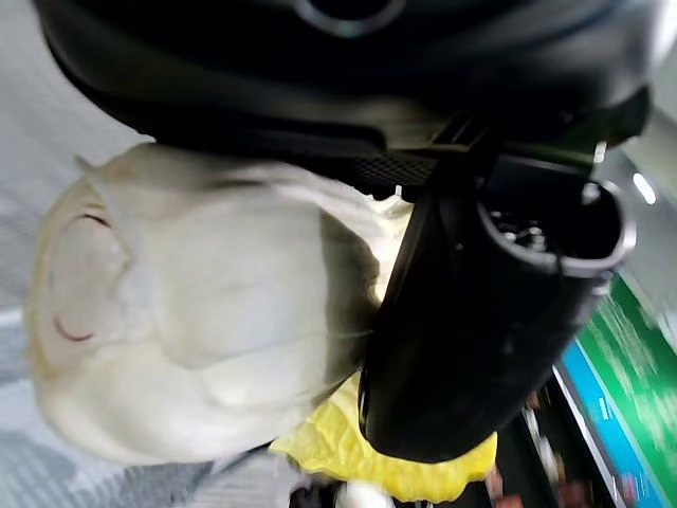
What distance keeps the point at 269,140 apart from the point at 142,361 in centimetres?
5.6

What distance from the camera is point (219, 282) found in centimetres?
7.0

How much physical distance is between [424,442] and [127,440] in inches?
2.73

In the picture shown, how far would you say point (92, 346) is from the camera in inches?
2.78

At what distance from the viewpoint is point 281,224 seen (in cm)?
7.9

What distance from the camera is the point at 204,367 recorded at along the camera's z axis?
0.07m

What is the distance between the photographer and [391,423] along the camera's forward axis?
0.08 m

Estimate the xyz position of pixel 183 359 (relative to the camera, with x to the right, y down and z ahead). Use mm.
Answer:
(-39, 20, 72)

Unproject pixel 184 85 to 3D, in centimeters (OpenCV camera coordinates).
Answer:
(-2.9, -3.1, 5.4)

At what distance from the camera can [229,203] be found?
0.245ft

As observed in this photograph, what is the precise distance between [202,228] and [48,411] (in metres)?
0.05

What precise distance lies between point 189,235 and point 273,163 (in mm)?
26

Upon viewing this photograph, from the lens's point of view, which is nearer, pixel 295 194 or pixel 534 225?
pixel 534 225

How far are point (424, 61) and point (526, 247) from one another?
0.03 m

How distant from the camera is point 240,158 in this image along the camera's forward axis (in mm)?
76

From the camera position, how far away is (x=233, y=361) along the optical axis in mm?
76

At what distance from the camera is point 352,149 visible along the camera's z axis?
0.06m

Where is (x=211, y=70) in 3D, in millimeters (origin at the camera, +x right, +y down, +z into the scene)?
(-23, -31, 50)

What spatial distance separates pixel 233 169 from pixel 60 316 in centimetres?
5.2
